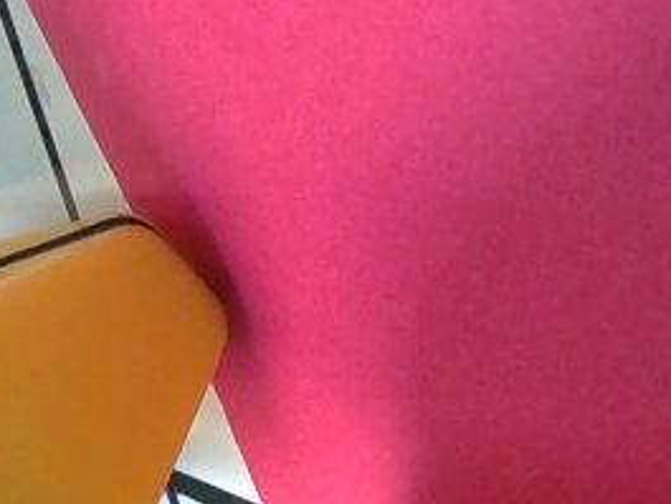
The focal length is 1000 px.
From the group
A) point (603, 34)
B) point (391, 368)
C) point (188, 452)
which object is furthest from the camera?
point (188, 452)

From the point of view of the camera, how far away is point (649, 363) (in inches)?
2.41

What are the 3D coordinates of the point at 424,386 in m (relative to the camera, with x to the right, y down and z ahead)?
(0.007, 0.011, 0.082)

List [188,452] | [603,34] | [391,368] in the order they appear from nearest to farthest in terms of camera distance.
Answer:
[603,34] < [391,368] < [188,452]

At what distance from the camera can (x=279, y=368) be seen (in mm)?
101

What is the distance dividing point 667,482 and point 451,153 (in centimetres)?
2.6

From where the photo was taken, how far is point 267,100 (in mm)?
86

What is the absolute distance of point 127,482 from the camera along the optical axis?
0.090 m

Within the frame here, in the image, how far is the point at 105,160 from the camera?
0.392 ft

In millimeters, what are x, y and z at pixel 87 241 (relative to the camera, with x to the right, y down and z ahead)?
(-24, -1, 100)

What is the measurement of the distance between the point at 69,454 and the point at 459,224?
0.041 m

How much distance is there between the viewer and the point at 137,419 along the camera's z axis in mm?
93

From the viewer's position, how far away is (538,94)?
0.062 metres

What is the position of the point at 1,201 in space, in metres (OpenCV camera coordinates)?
(-0.052, -0.008, 0.159)

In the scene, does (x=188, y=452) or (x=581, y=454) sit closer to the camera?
(x=581, y=454)

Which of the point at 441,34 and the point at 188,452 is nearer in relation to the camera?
the point at 441,34

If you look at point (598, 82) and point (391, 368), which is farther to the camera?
point (391, 368)

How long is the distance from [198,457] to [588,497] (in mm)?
69

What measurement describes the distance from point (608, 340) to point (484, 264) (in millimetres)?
11

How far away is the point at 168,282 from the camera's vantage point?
100 mm

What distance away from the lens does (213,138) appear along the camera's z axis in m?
0.096

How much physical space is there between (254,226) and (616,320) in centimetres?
4.2
